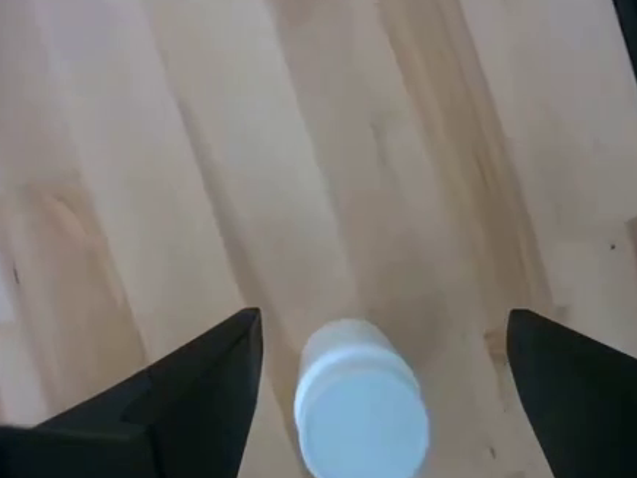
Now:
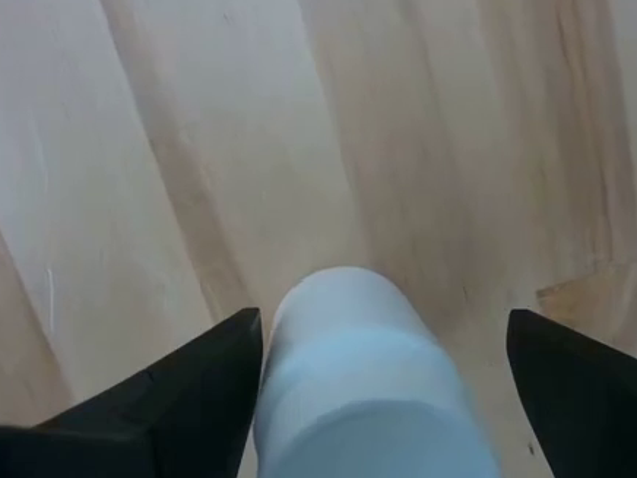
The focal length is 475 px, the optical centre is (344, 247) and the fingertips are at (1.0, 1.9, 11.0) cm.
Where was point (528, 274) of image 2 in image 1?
[474, 323]
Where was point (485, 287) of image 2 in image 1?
[445, 333]
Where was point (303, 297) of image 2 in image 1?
[318, 336]
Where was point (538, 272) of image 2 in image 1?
[480, 322]
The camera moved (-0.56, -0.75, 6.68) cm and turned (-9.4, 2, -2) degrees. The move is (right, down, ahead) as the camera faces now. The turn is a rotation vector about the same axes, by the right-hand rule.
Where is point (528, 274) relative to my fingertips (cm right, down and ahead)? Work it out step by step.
Same point in image 1: (474, 323)
Lens distortion: small
Without the rotation = (474, 323) rotated by (9.4, -2, 2) degrees = (453, 248)
Shift in x = 453 - 528 = -75 px
Pixels from centre = 453 - 344 = 109 px
Depth = (focal length * move right - pixels from centre * move ahead) / shift = (475 * (-0.56) - 109 * 6.68) / (-75) = (-266 - 728.12) / (-75) = -994.12 / (-75) = 13.3 cm
Right of the camera = (x - centre x) * depth / focal length = (528 - 344) * 13.3 / 475 = 5.2 cm
Down from the camera = (y - centre y) * depth / focal length = (274 - 247) * 13.3 / 475 = 0.8 cm
From the fingertips = (right, down, depth) - fingertips = (5.2, 0.8, 13.3) - (1.0, 1.9, 11.0) = (4.2, -1.1, 2.3) cm
If I closed now, would that point be between the fingertips? no
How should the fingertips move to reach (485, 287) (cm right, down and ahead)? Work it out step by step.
Same point in image 1: (445, 333)
Lens distortion: small
Without the rotation = (445, 333) rotated by (9.4, -2, 2) degrees = (425, 257)
Shift in x = 425 - 485 = -60 px
Pixels from centre = 425 - 344 = 81 px
Depth = (focal length * move right - pixels from centre * move ahead) / shift = (475 * (-0.56) - 81 * 6.68) / (-60) = (-266 - 541.08) / (-60) = -807.08 / (-60) = 13.5 cm
Right of the camera = (x - centre x) * depth / focal length = (485 - 344) * 13.5 / 475 = 4.0 cm
Down from the camera = (y - centre y) * depth / focal length = (287 - 247) * 13.5 / 475 = 1.1 cm
From the fingertips = (right, down, depth) - fingertips = (4.0, 1.1, 13.5) - (1.0, 1.9, 11.0) = (3.0, -0.8, 2.5) cm
If I closed now, would that point be between the fingertips? no
